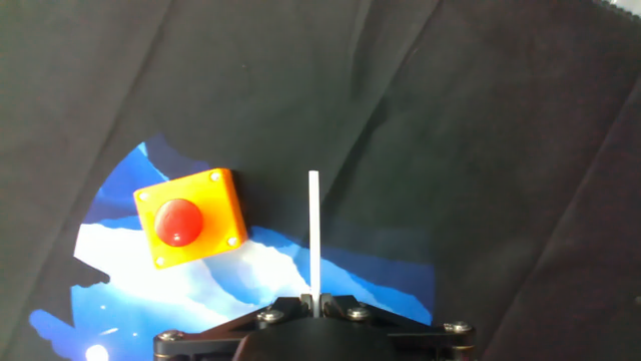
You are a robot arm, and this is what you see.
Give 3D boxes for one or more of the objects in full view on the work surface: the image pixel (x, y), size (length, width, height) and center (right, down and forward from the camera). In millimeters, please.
1. yellow box red button: [198, 216], [83, 70, 85], [-111, 32, 409] mm

